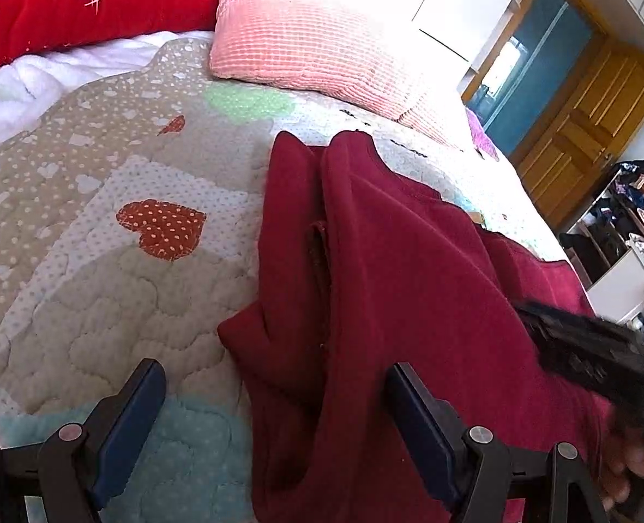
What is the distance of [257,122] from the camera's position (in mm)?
263

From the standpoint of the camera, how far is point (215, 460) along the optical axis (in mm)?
94

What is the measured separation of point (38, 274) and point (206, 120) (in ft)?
0.589

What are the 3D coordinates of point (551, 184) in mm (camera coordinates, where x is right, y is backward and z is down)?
(1917, -2270, -655)

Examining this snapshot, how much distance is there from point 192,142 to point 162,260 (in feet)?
0.368

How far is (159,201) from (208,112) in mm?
125

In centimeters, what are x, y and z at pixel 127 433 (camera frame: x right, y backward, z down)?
(-5.0, -6.9, 4.5)

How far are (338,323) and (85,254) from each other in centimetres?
11.0

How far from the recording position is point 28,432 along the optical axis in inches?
2.59

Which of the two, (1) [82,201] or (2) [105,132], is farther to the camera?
(2) [105,132]

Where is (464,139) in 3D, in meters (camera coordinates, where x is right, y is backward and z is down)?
(0.231, -0.480, -0.195)

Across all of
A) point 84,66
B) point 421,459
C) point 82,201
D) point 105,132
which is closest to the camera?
point 421,459

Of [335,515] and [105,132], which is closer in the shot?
[335,515]

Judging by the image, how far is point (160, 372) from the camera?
0.097 metres

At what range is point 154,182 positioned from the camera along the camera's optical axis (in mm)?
168

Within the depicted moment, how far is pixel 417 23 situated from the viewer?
59.02 inches

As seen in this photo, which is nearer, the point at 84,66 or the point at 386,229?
the point at 386,229

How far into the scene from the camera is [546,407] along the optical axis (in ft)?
0.483

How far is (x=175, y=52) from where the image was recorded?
0.968 ft

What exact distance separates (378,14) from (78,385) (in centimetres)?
47.1

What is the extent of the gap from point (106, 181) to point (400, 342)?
6.59 inches

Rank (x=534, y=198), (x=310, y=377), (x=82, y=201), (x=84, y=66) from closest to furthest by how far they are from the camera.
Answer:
(x=310, y=377), (x=82, y=201), (x=84, y=66), (x=534, y=198)

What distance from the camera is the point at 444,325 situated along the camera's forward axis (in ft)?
0.473
